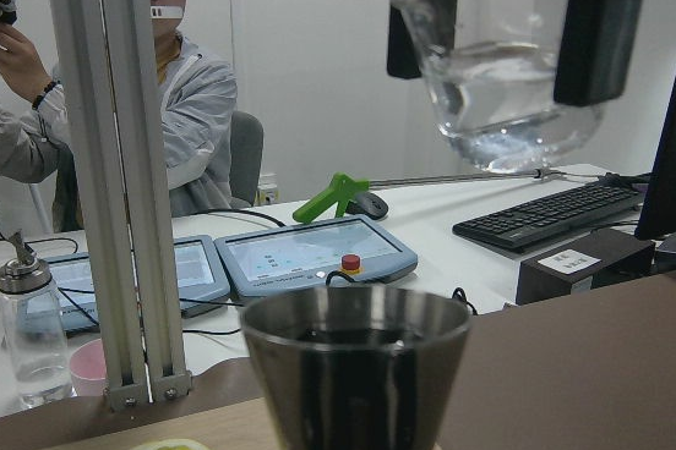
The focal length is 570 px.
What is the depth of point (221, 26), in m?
2.319
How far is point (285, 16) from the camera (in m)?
2.393
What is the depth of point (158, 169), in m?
0.419
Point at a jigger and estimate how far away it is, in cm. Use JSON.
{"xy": [356, 362], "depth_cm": 9.5}
